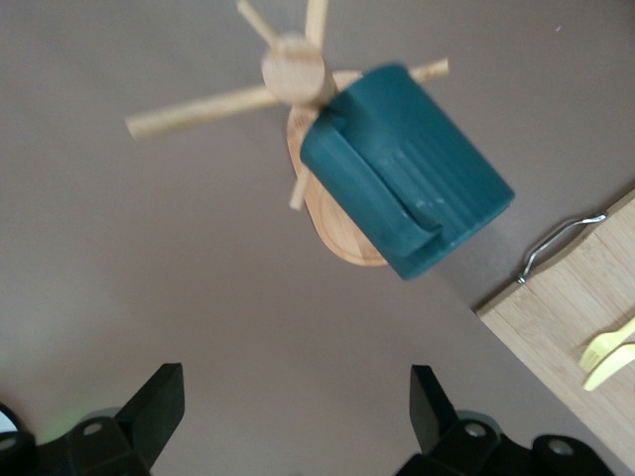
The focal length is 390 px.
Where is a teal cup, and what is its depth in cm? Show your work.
Pixel: (382, 148)
Edge pixels: (338, 94), (462, 241)
Size in the image = √((462 − 338)² + (241 − 94)²) = 192 px
Physical size ≈ 9.3 cm
Depth = focal length × physical size ÷ size in the image = 390 × 9.3 ÷ 192 = 18.9 cm
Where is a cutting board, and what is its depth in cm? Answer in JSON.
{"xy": [578, 297], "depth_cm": 43.8}
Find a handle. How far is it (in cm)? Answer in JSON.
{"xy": [600, 217], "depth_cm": 41.7}
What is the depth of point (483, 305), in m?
0.470
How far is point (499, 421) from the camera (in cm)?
51.5
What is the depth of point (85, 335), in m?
0.537
